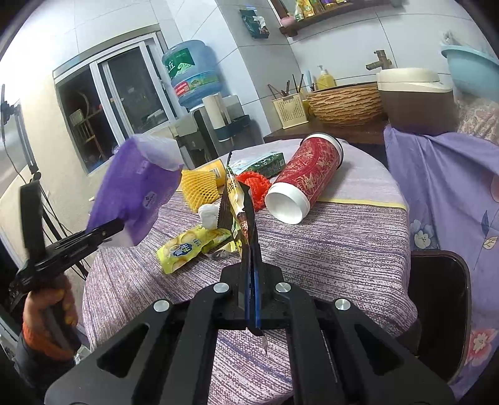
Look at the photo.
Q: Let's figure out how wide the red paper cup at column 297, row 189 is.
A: Around 68 millimetres.
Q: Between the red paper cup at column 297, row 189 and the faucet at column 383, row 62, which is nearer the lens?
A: The red paper cup.
